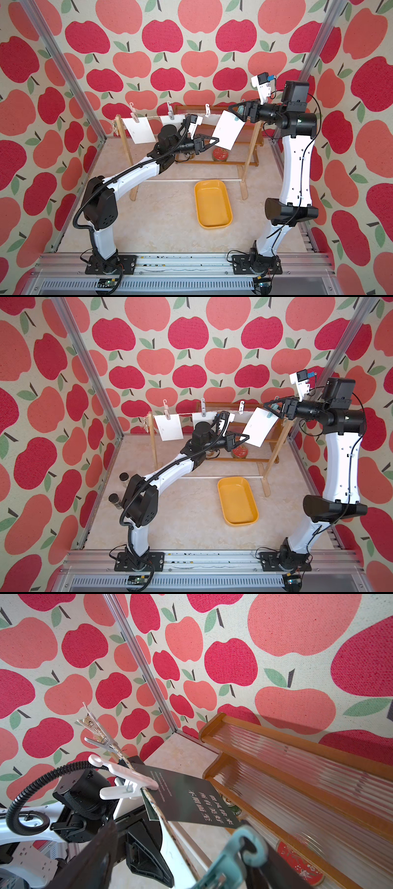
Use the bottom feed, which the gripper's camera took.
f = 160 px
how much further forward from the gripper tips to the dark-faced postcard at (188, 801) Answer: 0.079 meters
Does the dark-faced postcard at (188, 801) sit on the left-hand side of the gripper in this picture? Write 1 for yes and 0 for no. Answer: 0
